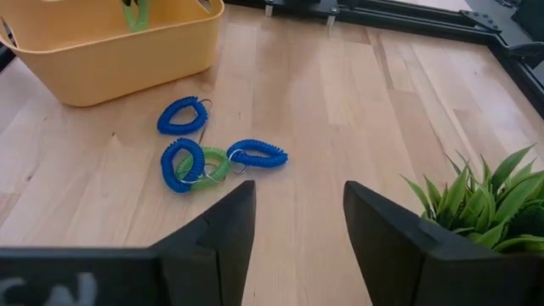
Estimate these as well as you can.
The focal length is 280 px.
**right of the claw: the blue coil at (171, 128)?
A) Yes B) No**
B

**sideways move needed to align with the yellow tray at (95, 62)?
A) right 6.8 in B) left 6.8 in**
B

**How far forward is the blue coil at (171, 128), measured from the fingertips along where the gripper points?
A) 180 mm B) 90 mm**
A

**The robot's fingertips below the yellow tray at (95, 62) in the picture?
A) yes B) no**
A

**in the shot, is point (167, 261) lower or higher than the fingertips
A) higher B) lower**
B

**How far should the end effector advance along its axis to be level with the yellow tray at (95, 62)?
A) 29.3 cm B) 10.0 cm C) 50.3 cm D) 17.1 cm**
D

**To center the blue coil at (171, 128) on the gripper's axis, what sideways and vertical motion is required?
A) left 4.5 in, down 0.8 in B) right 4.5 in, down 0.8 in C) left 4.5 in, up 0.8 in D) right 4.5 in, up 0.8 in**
A

